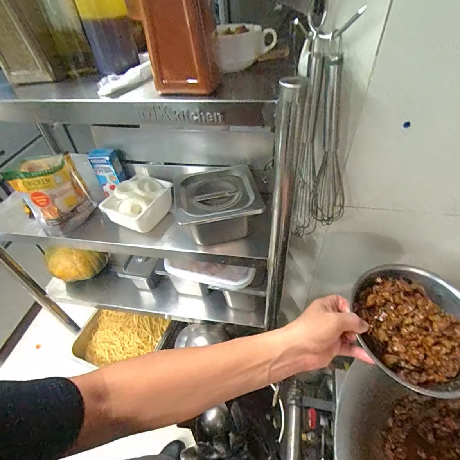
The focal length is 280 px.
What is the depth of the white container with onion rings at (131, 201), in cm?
66.2
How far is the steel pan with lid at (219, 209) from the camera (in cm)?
62.1
